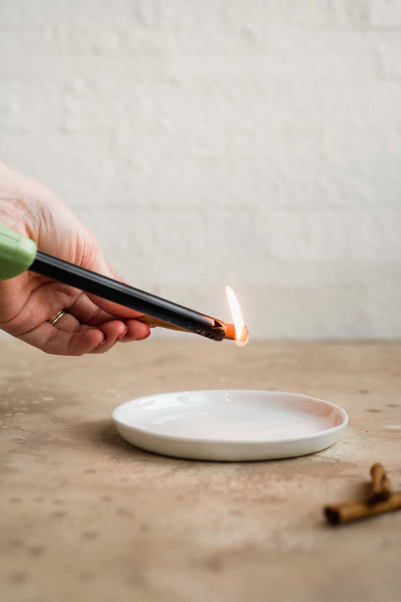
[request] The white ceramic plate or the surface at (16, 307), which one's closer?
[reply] The white ceramic plate.
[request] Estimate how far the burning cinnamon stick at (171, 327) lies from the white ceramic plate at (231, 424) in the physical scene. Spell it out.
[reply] Eight centimetres.
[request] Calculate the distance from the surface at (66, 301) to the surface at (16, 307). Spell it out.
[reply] Five centimetres.
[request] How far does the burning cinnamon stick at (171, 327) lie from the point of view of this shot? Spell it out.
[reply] Fifty-seven centimetres.
